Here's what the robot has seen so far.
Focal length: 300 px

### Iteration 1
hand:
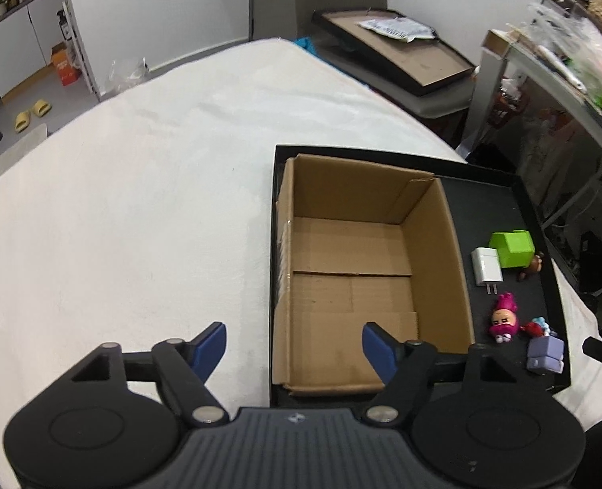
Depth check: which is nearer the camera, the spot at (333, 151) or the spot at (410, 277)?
From the camera's viewpoint, the closer of the spot at (333, 151) and the spot at (410, 277) is the spot at (410, 277).

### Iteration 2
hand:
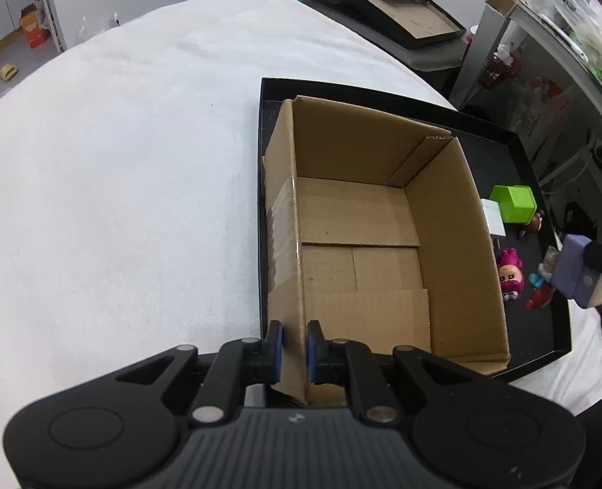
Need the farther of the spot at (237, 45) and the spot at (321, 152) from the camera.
Depth comparison of the spot at (237, 45) and the spot at (321, 152): the farther is the spot at (237, 45).

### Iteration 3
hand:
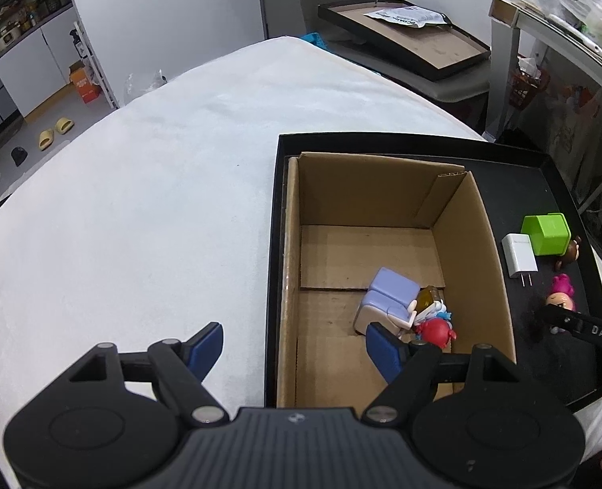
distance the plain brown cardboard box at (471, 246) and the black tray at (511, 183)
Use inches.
The straight-line distance between the plain brown cardboard box at (471, 246) and the black tray at (511, 183) is 8.3 in.
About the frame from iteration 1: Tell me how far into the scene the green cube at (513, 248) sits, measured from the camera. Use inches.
The green cube at (513, 248) appears at a camera distance of 12.2 in.
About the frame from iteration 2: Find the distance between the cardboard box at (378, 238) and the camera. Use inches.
The camera is separated from the cardboard box at (378, 238) by 10.5 in.

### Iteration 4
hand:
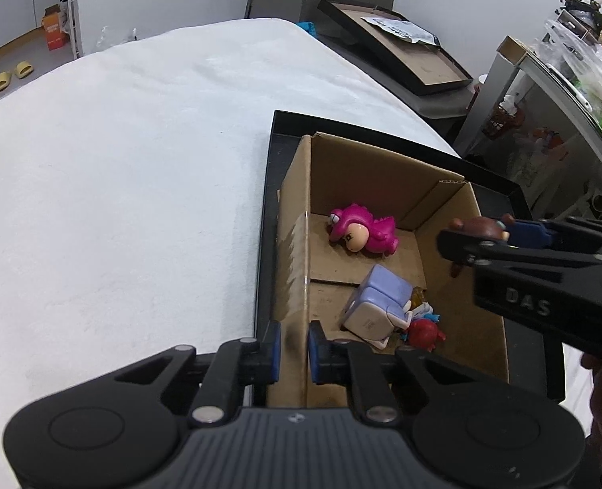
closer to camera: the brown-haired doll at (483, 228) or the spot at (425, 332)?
Between the brown-haired doll at (483, 228) and the spot at (425, 332), the one more in the foreground is the brown-haired doll at (483, 228).
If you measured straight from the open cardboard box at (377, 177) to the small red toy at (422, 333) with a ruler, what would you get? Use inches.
The distance separating the open cardboard box at (377, 177) and the small red toy at (422, 333) is roughly 5.2 in.
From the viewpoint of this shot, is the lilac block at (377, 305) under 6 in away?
no

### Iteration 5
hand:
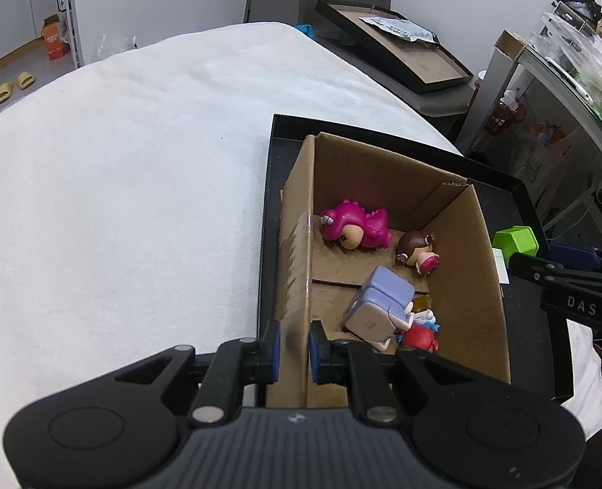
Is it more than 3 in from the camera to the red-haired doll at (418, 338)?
yes
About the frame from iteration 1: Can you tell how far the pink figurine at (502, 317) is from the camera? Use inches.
The estimated depth of the pink figurine at (502, 317) from the camera is 11.2 in.
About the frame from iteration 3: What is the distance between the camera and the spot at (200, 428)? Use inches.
Relative to the camera, the spot at (200, 428) sits at a depth of 2.0 in.
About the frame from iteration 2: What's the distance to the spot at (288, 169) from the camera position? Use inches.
The spot at (288, 169) is at a depth of 6.9 in.
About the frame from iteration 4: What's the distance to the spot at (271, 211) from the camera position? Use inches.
The depth of the spot at (271, 211) is 10.7 in.
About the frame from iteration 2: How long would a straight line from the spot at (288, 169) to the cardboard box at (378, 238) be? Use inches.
The actual distance between the spot at (288, 169) and the cardboard box at (378, 238) is close to 5.0 in.
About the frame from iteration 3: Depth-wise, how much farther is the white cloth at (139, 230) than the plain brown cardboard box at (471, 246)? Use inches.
The front-to-back separation from the plain brown cardboard box at (471, 246) back to the white cloth at (139, 230) is 4.2 in.
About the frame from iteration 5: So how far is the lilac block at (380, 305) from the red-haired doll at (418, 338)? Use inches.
Straight-line distance, the lilac block at (380, 305) to the red-haired doll at (418, 338): 1.9 in.
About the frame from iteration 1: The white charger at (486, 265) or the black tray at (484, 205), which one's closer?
In the comparison between the black tray at (484, 205) and the white charger at (486, 265), the closer to the camera is the white charger.
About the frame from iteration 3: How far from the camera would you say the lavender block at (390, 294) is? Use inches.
In camera coordinates, the lavender block at (390, 294) has a depth of 8.6 in.
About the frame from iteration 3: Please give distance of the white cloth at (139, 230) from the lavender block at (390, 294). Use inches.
The distance from the white cloth at (139, 230) to the lavender block at (390, 294) is 11.4 in.
